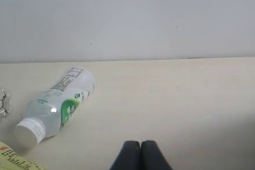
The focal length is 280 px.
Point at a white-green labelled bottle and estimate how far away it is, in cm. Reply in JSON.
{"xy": [57, 105], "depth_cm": 43.7}
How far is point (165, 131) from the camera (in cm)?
45.6
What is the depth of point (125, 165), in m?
0.09
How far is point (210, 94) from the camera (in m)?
0.55
